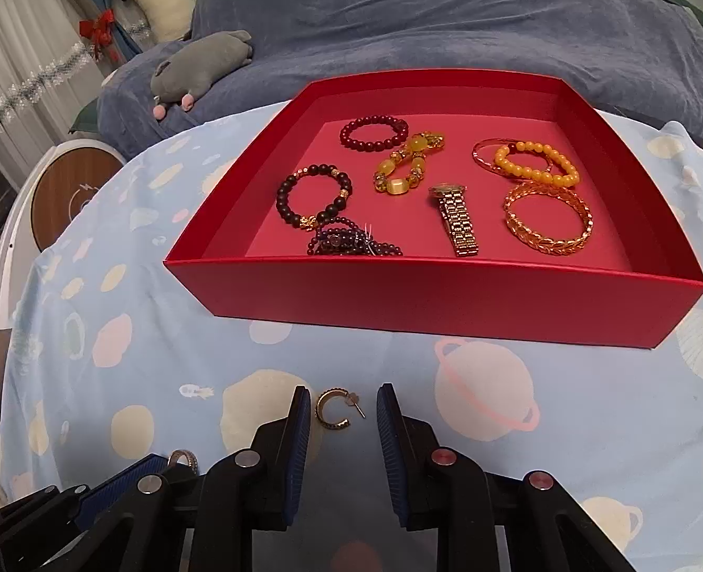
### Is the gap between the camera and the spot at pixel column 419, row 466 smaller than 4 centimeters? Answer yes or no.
No

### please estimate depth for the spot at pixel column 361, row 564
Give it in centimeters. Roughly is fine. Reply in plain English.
The range from the camera to the spot at pixel column 361, row 564 is 9 centimeters.

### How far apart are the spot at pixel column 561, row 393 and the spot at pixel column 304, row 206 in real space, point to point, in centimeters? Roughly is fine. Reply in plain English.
The distance of the spot at pixel column 561, row 393 from the spot at pixel column 304, row 206 is about 19 centimeters.

